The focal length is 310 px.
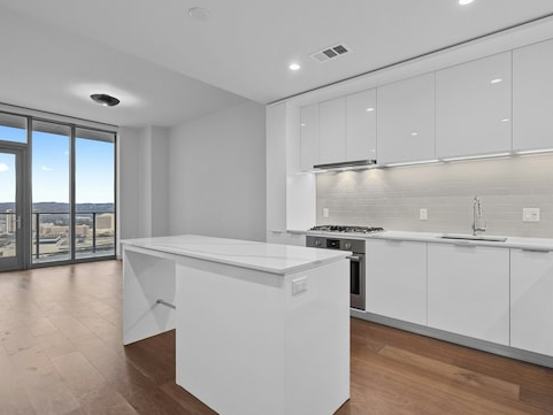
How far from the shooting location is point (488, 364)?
2295 mm

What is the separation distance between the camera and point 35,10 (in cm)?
237

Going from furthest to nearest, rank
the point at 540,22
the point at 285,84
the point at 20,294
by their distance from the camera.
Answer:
the point at 20,294 → the point at 285,84 → the point at 540,22

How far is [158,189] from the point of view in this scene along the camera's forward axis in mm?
6978

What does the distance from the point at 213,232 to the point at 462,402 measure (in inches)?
187

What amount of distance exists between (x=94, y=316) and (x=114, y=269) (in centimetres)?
271

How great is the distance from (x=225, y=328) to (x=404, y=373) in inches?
55.1

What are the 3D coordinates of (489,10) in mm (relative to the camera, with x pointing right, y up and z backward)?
(1513, 1396, -2132)

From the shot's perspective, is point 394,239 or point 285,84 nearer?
point 394,239

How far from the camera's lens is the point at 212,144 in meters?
5.96

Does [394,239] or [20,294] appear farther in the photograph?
[20,294]

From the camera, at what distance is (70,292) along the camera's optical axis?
442 centimetres

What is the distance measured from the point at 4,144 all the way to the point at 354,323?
6494mm

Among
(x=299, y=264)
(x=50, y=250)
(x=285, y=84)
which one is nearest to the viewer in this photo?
(x=299, y=264)

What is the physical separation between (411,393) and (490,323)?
1.00 meters

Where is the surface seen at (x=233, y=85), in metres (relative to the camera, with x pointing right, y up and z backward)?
(-0.49, 1.43, -3.68)

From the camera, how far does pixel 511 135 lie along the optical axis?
2.51 meters

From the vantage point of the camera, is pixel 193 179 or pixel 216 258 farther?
pixel 193 179

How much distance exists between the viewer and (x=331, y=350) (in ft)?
5.78

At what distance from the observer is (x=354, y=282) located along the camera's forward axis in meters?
3.27

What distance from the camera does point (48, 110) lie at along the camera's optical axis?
5.83m

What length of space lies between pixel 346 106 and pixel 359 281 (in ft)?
6.59

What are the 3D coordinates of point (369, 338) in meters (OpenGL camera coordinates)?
(0.86, -1.21, -2.83)
